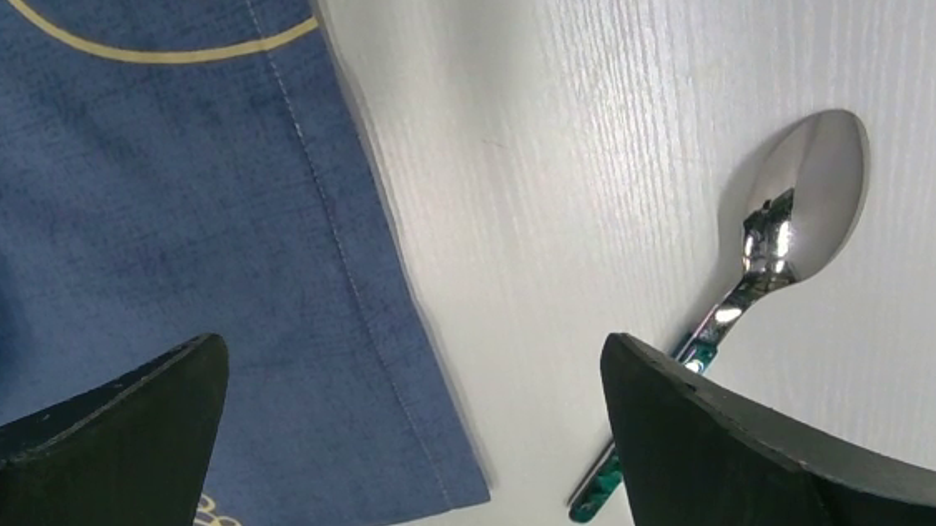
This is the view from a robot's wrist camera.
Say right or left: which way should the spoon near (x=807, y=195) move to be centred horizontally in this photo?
left
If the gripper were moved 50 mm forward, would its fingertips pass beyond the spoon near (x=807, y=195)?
no
